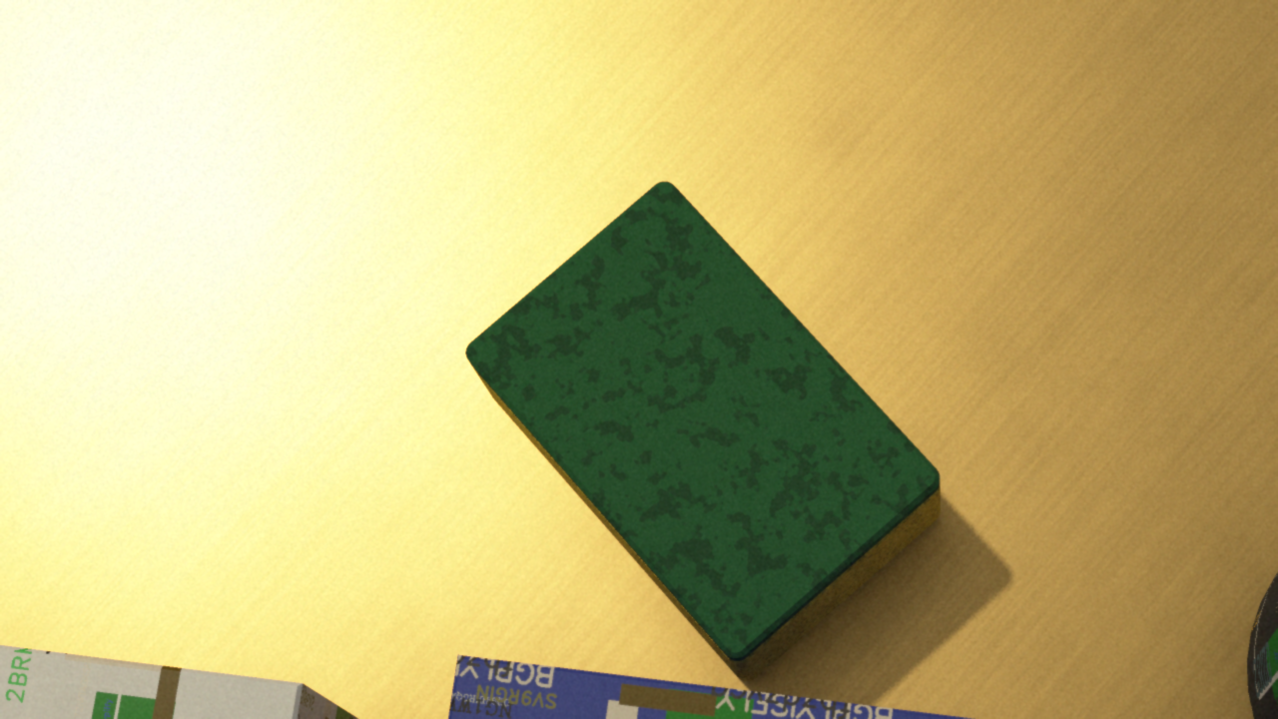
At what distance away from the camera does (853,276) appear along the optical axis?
627 mm

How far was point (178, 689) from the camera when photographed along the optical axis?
554 mm

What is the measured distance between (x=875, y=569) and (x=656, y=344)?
69 mm

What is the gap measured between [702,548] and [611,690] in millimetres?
56

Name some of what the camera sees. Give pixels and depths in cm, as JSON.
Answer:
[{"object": "sponge", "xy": [707, 429], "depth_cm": 58.4}]

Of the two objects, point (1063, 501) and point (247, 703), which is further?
point (1063, 501)

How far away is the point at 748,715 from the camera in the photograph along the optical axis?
527mm

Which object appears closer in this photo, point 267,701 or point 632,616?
point 267,701

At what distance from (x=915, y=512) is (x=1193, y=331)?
0.081 metres

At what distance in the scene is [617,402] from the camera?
23.11 inches

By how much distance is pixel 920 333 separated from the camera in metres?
0.622

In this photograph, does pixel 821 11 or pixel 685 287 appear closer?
pixel 685 287

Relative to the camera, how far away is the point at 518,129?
644mm

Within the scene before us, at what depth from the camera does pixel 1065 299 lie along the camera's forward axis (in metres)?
0.620

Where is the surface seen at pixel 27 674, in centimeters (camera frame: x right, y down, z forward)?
(-12.1, 6.2, 55.8)

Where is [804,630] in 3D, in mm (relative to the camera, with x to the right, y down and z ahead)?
(35, 58, 600)

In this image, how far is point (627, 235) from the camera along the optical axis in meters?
0.596

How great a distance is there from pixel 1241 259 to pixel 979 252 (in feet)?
0.187
